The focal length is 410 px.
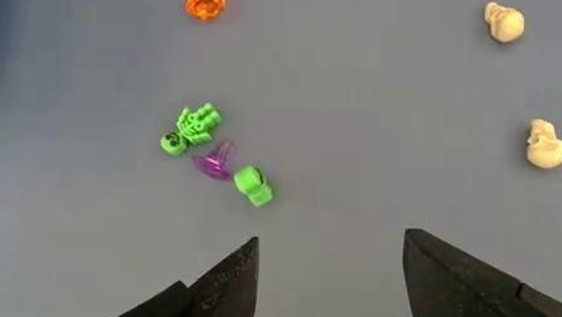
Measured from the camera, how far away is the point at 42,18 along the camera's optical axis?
26.2 cm

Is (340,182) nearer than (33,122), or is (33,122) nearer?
(340,182)

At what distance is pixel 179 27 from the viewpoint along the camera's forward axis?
0.812 ft

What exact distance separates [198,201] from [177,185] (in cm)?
1.6

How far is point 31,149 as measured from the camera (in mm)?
240

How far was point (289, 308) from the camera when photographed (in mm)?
200

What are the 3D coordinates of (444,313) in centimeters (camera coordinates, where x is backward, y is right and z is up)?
(-8.0, 3.2, -3.1)

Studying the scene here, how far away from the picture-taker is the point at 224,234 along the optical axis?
21.3 cm

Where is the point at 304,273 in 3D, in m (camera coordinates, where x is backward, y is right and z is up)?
(-0.203, 0.012, -0.057)

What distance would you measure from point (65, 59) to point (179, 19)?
0.074 metres

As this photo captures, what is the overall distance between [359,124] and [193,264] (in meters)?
0.113

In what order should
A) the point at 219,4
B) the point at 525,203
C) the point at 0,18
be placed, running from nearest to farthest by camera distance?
the point at 525,203 → the point at 219,4 → the point at 0,18

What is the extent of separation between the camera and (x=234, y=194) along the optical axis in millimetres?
217

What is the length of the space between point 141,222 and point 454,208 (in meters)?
0.162

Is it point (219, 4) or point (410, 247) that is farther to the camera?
point (219, 4)

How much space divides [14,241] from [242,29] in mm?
175

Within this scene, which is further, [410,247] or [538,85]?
[538,85]

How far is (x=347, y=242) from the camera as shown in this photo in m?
0.204

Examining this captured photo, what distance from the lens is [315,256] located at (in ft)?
0.670

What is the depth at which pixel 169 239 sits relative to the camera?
8.49 inches

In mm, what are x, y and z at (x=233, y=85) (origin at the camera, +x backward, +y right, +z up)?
(-233, -27, 40)

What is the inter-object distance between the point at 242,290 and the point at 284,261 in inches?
5.01

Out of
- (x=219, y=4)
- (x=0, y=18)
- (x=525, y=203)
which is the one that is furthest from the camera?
(x=0, y=18)
